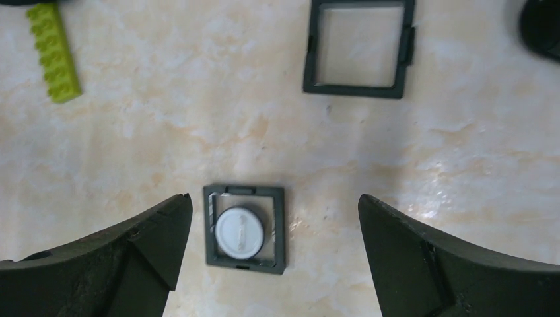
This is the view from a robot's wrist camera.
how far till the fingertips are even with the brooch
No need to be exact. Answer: 1 inch
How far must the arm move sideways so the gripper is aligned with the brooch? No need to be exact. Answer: Left by 1 inch
